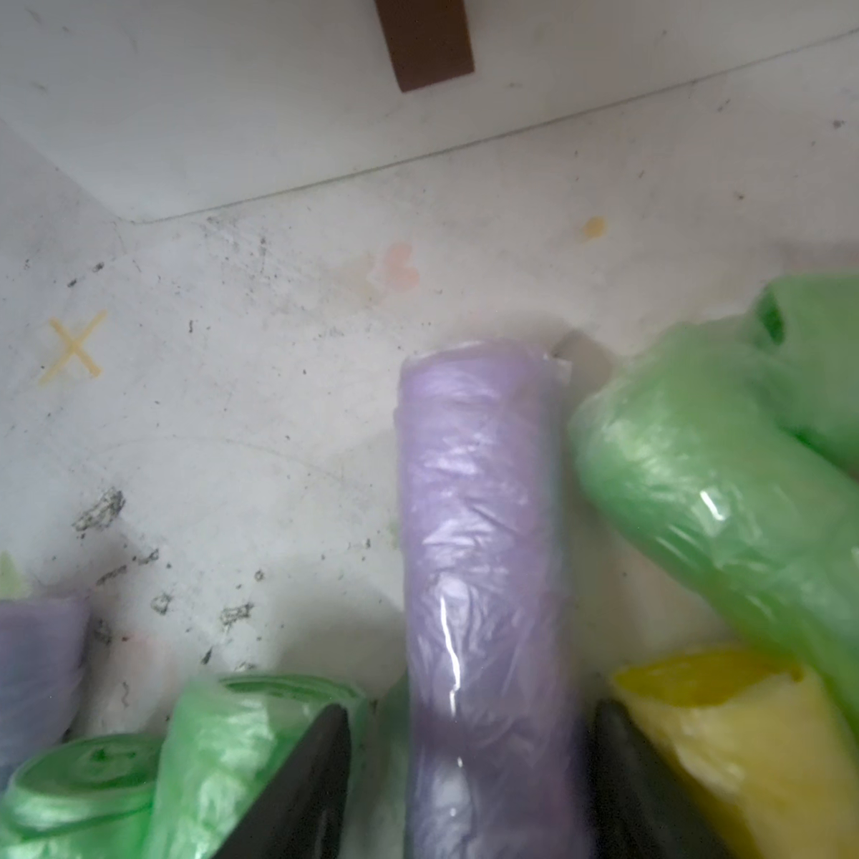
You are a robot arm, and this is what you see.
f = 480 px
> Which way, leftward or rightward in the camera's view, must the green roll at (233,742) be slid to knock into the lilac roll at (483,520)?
rightward
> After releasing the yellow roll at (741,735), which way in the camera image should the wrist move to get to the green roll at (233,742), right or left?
left
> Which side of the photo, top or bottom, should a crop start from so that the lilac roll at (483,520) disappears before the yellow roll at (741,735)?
top
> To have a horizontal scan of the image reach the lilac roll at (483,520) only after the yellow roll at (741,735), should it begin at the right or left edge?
right
